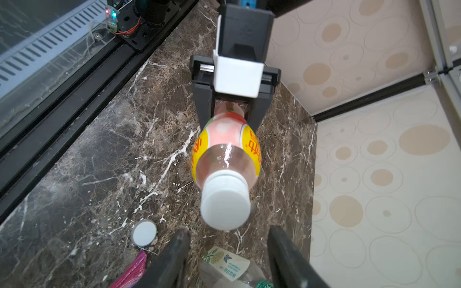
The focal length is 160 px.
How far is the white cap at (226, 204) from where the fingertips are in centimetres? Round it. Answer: 2 centimetres
